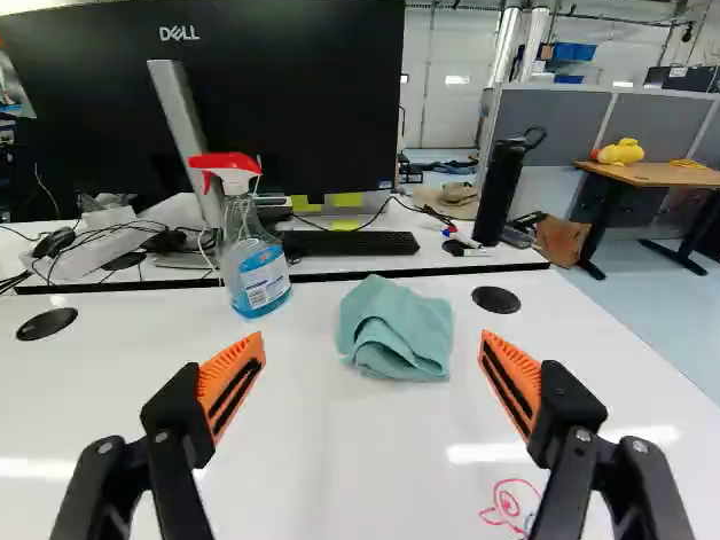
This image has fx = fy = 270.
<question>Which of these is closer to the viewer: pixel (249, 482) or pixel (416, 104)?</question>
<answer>pixel (249, 482)</answer>
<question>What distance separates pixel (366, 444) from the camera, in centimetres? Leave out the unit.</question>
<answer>30.4</answer>
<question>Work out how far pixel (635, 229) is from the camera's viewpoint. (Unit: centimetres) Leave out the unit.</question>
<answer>235.2</answer>
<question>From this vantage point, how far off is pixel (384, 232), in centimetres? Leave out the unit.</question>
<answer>75.3</answer>
